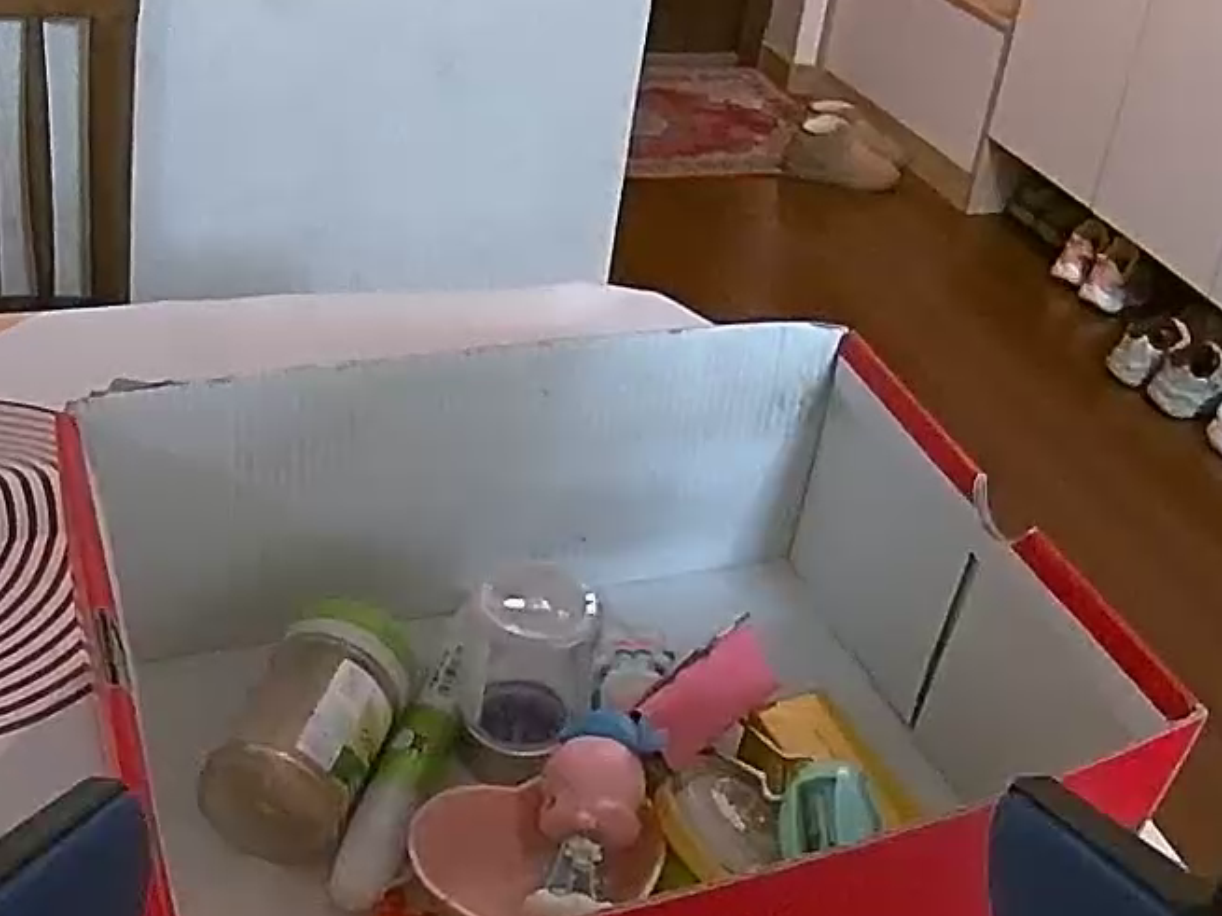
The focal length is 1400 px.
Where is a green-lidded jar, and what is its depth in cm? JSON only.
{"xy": [280, 786], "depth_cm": 38.3}
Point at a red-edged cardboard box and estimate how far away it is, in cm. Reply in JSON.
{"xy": [704, 474], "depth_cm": 51.1}
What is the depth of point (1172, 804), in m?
1.49
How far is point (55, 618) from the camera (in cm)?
46.6
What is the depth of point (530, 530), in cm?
49.4
